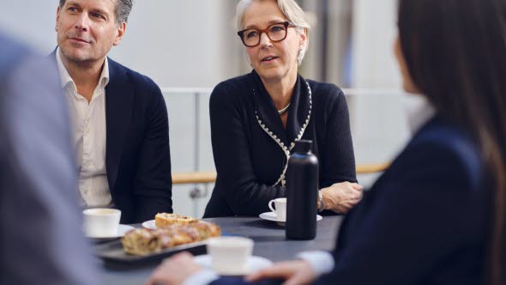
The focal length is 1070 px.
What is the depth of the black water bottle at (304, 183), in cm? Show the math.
Edges: (301, 139), (301, 240)
Real size ≈ 24.2 cm
Size in the image = 240 − 139 = 101 px
Depth = focal length × real size / size in the image = 1070 × 24.2 / 101 = 256.4 cm
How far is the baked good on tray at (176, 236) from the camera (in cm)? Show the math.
Edges: (122, 244), (221, 231)
Real size ≈ 22.2 cm
Size in the image = √((221 − 122)² + (244 − 231)²) = 100 px
Depth = focal length × real size / size in the image = 1070 × 22.2 / 100 = 237.5 cm
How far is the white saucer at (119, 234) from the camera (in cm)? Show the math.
Edges: (93, 241), (130, 225)
Real size ≈ 9.6 cm
Size in the image = √((130 − 93)² + (241 − 225)²) = 40 px
Depth = focal length × real size / size in the image = 1070 × 9.6 / 40 = 256.8 cm
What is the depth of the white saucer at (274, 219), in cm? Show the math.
Edges: (258, 216), (321, 219)
Real size ≈ 16.8 cm
Size in the image = √((321 − 258)² + (219 − 216)²) = 63 px
Depth = focal length × real size / size in the image = 1070 × 16.8 / 63 = 285.3 cm
